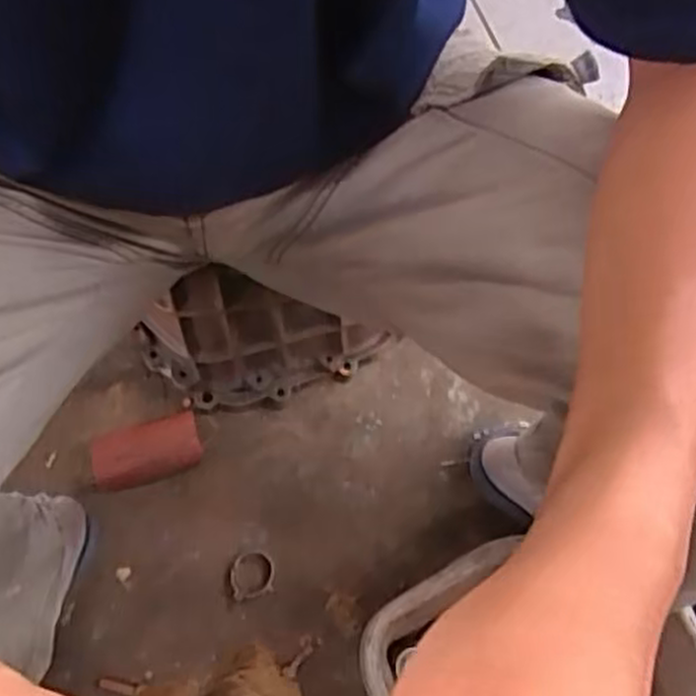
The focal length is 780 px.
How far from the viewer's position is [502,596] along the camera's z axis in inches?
8.09

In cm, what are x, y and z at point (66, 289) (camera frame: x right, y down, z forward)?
(-15.3, -3.2, 42.3)

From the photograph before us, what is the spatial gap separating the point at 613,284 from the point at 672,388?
1.93 inches

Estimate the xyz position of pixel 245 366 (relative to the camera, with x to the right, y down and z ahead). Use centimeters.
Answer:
(-9.7, 1.7, 74.1)

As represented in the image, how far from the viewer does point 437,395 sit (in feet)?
2.638

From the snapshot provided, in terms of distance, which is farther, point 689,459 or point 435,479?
point 435,479

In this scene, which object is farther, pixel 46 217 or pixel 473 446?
pixel 473 446

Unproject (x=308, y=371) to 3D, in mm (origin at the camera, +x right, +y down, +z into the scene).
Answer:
(-40, 23, 790)

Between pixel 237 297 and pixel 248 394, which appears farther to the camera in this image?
pixel 248 394

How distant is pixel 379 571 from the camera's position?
0.736 metres

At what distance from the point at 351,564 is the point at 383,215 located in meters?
0.417

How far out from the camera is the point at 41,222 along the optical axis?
1.364 feet

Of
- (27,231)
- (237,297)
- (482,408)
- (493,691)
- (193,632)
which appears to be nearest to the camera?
(493,691)

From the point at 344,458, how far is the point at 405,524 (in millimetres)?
87

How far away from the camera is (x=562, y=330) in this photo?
0.365 m

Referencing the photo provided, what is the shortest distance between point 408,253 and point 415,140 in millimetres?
60

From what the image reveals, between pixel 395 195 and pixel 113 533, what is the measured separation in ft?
1.563

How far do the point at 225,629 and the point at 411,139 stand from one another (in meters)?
0.493

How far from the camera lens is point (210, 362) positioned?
0.726 m

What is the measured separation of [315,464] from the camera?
77.2 centimetres

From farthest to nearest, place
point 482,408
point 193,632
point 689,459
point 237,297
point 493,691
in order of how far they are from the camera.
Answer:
point 482,408 > point 193,632 > point 237,297 > point 689,459 > point 493,691

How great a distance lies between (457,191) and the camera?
39.9cm

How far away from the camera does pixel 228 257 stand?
1.571 feet
